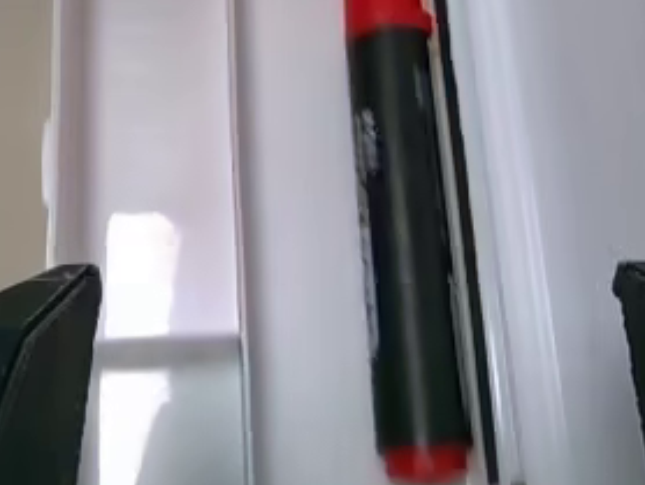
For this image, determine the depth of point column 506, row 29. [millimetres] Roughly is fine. ~193 mm
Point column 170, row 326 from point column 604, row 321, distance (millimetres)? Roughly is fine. ~83 mm
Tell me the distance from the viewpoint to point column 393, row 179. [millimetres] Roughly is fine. ~182 mm
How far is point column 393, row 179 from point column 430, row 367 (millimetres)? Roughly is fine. ~38 mm
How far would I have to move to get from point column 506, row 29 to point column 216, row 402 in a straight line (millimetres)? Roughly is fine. ~98 mm
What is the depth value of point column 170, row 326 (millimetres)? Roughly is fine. ~183 mm
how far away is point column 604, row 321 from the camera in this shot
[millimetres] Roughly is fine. ~162 mm
